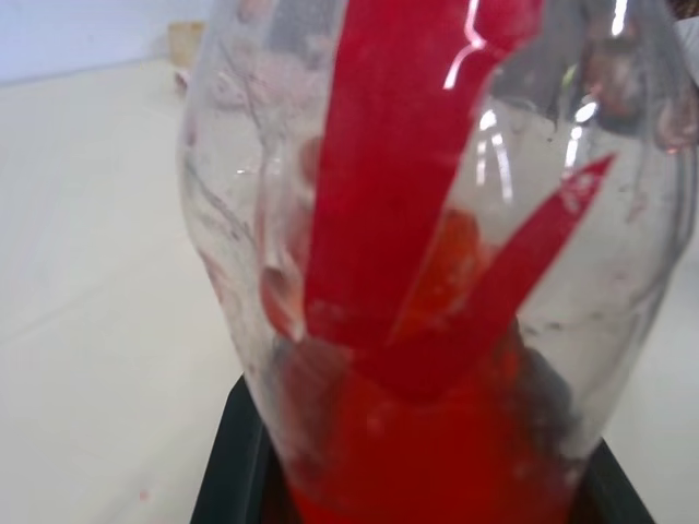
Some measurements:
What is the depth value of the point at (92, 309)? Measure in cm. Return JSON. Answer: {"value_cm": 22.5}
